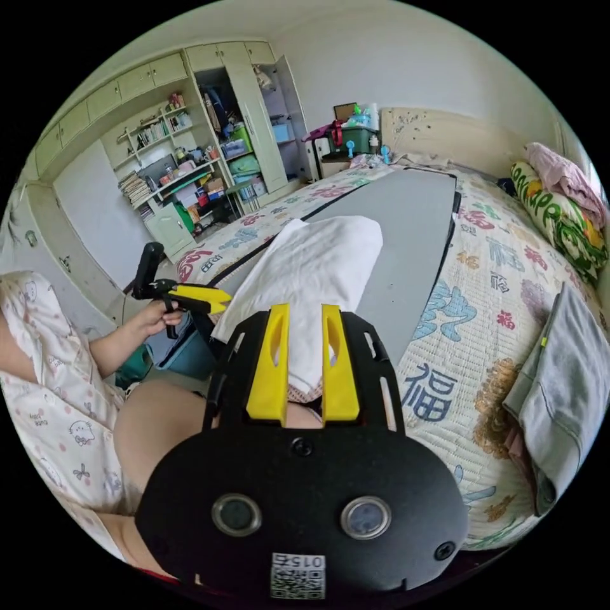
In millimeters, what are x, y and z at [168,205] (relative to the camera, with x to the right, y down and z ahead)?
(-2115, -1611, 1983)

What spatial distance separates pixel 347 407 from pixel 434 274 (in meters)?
0.504

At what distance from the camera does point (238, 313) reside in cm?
41.6

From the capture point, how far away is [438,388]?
27.1 cm

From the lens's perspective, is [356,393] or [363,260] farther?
[363,260]

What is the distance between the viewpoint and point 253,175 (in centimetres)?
269.6

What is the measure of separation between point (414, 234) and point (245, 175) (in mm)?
3342

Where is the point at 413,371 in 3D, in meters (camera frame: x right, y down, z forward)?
(0.211, 0.119, 0.306)

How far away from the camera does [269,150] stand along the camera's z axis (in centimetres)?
246.8

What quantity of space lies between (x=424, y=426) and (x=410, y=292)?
0.300 m

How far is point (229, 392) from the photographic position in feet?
0.214

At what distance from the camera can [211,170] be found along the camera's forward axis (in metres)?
2.178

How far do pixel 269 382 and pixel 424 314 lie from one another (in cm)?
42.3

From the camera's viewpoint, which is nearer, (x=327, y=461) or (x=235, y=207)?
(x=327, y=461)

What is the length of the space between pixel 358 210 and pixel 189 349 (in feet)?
3.824

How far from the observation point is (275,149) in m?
2.535

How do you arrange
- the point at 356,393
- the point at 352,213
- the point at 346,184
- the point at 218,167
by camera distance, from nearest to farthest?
the point at 356,393 → the point at 352,213 → the point at 346,184 → the point at 218,167

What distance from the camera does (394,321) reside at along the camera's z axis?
0.365 m

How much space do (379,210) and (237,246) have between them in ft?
2.236

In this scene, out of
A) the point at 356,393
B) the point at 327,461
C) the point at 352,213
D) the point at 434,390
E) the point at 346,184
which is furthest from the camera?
the point at 346,184

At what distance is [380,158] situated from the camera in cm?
160.7

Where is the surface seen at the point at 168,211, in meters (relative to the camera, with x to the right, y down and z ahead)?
(-2.129, -1.516, 2.017)

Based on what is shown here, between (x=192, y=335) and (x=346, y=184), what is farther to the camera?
(x=346, y=184)
